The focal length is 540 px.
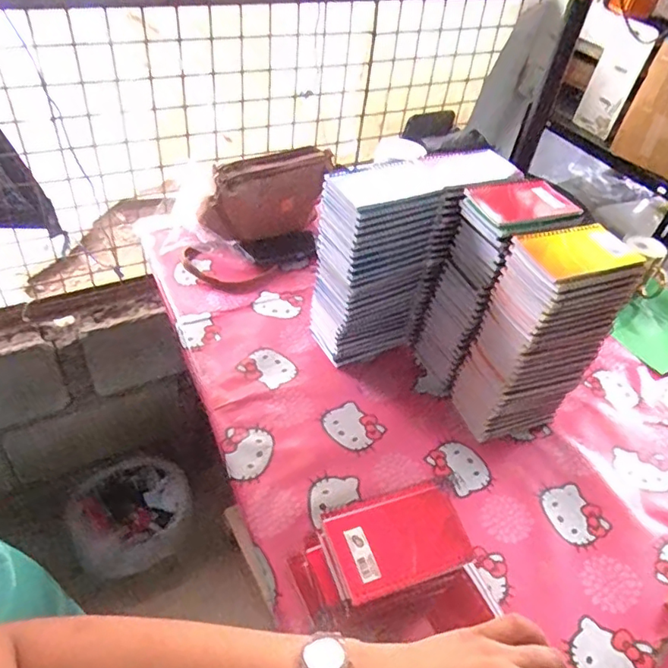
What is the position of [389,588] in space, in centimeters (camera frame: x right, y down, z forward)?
(5.1, 23.3, 49.6)

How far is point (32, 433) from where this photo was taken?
1.185 m

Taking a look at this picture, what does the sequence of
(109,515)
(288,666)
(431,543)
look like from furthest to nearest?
1. (109,515)
2. (431,543)
3. (288,666)

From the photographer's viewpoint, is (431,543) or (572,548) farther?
(572,548)

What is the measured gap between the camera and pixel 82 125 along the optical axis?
917 mm

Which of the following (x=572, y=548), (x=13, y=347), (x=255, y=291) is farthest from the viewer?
(x=13, y=347)

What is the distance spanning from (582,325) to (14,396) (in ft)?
3.494

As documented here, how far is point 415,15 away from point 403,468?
0.896m

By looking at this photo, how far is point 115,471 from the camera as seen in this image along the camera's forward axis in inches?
51.26

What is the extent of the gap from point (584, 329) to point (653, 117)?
608 mm

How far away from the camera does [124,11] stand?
0.830 m

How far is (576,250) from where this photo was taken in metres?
0.624

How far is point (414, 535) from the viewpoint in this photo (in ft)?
1.750

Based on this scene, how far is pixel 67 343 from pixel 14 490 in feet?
1.284

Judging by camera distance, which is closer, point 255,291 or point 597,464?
point 597,464

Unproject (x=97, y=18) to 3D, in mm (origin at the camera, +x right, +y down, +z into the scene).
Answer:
(-358, -478, 823)

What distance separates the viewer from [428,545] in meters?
0.530

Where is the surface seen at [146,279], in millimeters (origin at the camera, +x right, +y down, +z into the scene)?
(-408, -118, 1185)

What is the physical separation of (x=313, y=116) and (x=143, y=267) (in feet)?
1.581

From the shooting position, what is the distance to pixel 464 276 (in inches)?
29.68

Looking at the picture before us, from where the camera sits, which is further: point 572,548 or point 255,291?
point 255,291

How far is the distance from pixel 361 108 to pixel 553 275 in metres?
0.733

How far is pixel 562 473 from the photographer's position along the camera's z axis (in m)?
0.736
